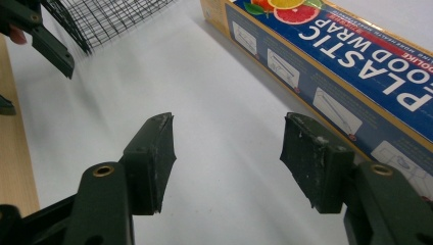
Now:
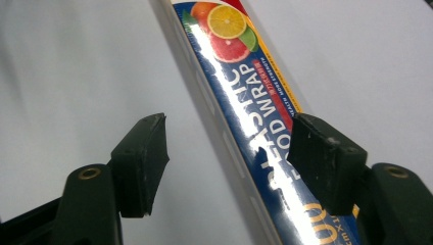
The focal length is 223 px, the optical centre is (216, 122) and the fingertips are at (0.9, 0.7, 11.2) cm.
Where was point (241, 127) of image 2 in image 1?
[342, 66]
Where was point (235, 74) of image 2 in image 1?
[313, 29]
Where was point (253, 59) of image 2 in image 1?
[326, 14]
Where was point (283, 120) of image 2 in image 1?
[385, 49]
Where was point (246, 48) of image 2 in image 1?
[315, 8]
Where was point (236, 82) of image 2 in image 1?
[317, 34]
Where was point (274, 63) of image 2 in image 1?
[348, 12]
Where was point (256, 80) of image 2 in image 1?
[337, 27]
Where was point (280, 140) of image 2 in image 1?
[392, 64]
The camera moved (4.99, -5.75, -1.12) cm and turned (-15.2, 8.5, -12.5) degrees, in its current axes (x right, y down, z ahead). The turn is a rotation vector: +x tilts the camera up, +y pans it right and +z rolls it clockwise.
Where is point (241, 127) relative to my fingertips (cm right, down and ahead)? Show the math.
Match in image 1: (342, 66)
Lens distortion: small
Corrected for the turn = (342, 66) rotated by (15.2, -8.5, 12.5) degrees = (326, 32)
Shift in y = 32 - 127 = -95 px
Pixels from centre = 32 - 122 = -90 px
Depth = (focal length · move down - pixels from centre · move ahead) / shift = (223 · (-5.75) - (-90) · (-1.12)) / (-95) = (-1282.25 - 100.8) / (-95) = -1383.05 / (-95) = 14.6 cm
Right of the camera = (x - centre x) · depth / focal length = (241 - 216) · 14.6 / 223 = 1.6 cm
Down from the camera = (y - centre y) · depth / focal length = (127 - 122) · 14.6 / 223 = 0.3 cm
From the fingertips = (right, down, depth) - fingertips = (1.6, 0.3, 14.6) - (0.9, 0.7, 11.2) = (0.7, -0.4, 3.4) cm
Would the fingertips close on that exact spot? no
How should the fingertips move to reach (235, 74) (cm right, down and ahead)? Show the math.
Match in image 1: (313, 29)
Lens distortion: small
Corrected for the turn = (313, 29) rotated by (15.2, -8.5, 12.5) degrees = (312, -18)
Shift in y = -18 - 74 = -92 px
Pixels from centre = -18 - 122 = -140 px
Depth = (focal length · move down - pixels from centre · move ahead) / shift = (223 · (-5.75) - (-140) · (-1.12)) / (-92) = (-1282.25 - 156.8) / (-92) = -1439.05 / (-92) = 15.6 cm
Right of the camera = (x - centre x) · depth / focal length = (235 - 216) · 15.6 / 223 = 1.3 cm
Down from the camera = (y - centre y) · depth / focal length = (74 - 122) · 15.6 / 223 = -3.4 cm
From the fingertips = (right, down, depth) - fingertips = (1.3, -3.4, 15.6) - (0.9, 0.7, 11.2) = (0.4, -4.1, 4.4) cm
Would the fingertips close on that exact spot? no
